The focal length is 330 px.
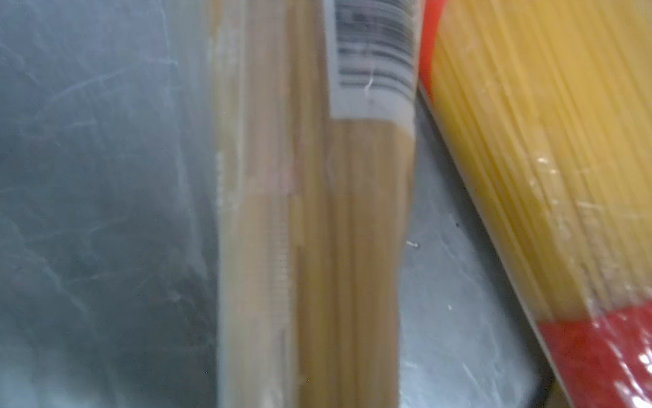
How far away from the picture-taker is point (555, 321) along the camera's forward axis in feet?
0.335

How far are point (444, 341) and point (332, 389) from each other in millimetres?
88

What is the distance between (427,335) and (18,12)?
180 mm

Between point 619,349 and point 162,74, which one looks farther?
point 162,74

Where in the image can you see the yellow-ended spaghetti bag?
(322, 252)

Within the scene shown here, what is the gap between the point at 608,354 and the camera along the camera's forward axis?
9.4cm

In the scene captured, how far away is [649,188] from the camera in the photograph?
0.309ft

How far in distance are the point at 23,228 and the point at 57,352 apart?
4.1 centimetres

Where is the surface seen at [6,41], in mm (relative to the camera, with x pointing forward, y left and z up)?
(108, 107, 51)

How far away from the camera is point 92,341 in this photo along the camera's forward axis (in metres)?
0.109

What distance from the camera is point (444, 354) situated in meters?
0.127

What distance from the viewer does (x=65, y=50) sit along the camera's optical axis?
0.110 metres

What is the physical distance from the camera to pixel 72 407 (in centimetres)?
10.7

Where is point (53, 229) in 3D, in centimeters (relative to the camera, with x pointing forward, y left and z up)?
(10.8, 9.4, -0.8)

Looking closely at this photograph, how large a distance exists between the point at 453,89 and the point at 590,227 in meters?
0.053

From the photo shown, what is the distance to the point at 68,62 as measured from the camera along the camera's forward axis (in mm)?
110
